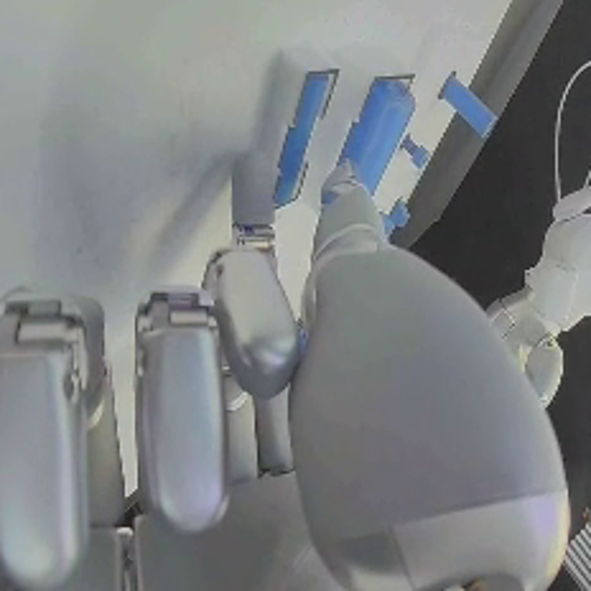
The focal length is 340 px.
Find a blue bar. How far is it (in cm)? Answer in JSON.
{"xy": [388, 105], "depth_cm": 13.8}
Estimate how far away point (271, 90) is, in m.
0.12
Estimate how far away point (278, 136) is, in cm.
13.8
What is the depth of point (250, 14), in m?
0.09
